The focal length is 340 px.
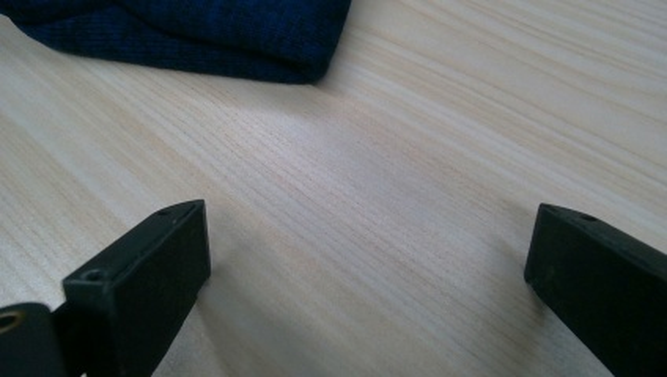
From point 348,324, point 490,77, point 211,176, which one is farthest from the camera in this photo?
point 490,77

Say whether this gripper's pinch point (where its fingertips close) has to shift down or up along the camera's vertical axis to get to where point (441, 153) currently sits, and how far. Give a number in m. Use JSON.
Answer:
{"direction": "up", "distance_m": 0.019}

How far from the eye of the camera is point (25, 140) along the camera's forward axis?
0.122m

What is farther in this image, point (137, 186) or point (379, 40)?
point (379, 40)

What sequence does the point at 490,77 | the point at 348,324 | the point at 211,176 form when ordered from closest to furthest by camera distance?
1. the point at 348,324
2. the point at 211,176
3. the point at 490,77

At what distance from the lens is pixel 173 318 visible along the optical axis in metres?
0.070

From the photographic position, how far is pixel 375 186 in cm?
11.4

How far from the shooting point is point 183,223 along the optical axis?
2.84 inches

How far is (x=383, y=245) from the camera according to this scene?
0.105m

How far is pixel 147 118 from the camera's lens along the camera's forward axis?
0.126m

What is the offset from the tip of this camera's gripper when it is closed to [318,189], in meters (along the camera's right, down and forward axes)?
(-0.014, -0.006, 0.001)

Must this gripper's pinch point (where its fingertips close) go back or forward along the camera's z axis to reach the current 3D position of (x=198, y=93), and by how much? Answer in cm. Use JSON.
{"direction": "forward", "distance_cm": 1.9}

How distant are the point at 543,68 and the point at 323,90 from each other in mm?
90

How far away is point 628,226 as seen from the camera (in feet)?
0.355

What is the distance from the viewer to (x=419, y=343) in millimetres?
93

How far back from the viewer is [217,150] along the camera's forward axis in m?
0.120

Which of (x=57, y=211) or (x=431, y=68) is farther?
(x=431, y=68)

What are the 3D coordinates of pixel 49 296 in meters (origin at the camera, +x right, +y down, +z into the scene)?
(-0.082, 0.031, 0.098)

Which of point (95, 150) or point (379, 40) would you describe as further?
point (379, 40)

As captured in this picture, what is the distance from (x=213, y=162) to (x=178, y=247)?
0.053 meters

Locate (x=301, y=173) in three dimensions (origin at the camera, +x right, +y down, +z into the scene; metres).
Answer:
(-0.011, -0.005, 0.116)

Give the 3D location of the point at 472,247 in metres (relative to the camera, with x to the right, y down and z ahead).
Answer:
(0.043, 0.018, 0.105)

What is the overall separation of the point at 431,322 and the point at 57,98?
0.156 meters

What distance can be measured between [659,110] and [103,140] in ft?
0.676

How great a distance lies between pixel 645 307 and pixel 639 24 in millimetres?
153

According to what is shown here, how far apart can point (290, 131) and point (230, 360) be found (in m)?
0.076

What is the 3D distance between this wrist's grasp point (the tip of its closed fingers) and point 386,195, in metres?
0.010
